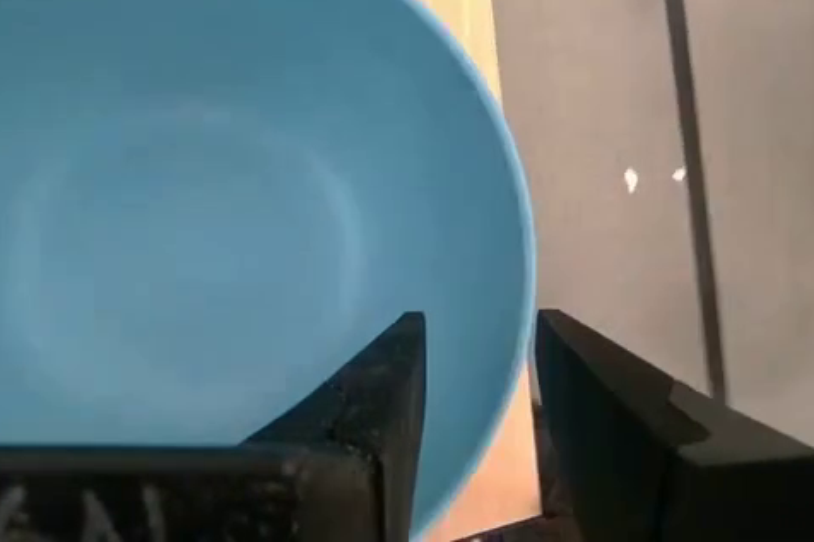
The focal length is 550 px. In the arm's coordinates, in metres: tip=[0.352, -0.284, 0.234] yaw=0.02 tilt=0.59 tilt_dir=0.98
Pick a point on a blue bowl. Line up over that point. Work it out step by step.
Blue bowl: pixel (183, 219)
Going straight down, the gripper lands at: (370, 320)
Gap right in the picture: about -0.059 m
Gap up in the picture: about 0.031 m
Picture right, in the arm's axes = (cos(yaw), sin(yaw)) = (cos(0.02), sin(0.02)) = (1.000, 0.020)
Picture up, in the arm's axes = (-sin(yaw), cos(yaw)) = (-0.020, 1.000)
Move = gap right * picture right + gap up * picture up = -0.059 * (1.000, 0.020) + 0.031 * (-0.020, 1.000) = (-0.060, 0.030) m
Target = tip + move = (0.352, -0.284) + (-0.060, 0.030) = (0.292, -0.254) m
Length of the move = sqrt((-0.060)^2 + 0.030^2) = 0.067 m
Lined up already (within 0.02 m)? 0.067 >= 0.02, so no
